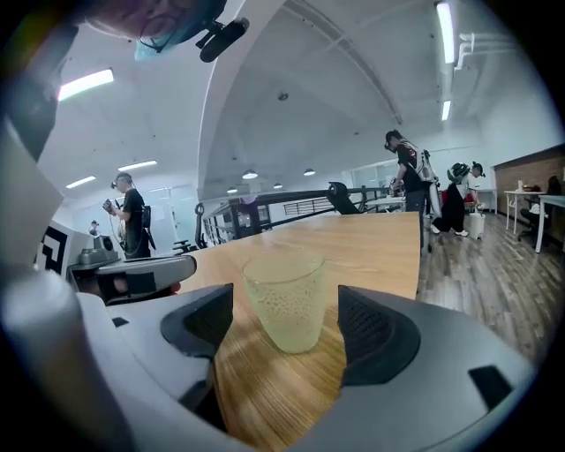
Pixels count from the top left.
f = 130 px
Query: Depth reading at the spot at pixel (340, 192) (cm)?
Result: 129.4
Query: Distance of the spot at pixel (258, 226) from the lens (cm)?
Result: 102.3
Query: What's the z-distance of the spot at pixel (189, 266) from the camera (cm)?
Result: 12.1
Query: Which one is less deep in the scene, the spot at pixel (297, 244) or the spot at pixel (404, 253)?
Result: spot at pixel (404, 253)
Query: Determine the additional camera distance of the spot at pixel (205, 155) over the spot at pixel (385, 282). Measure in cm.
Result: 207.6
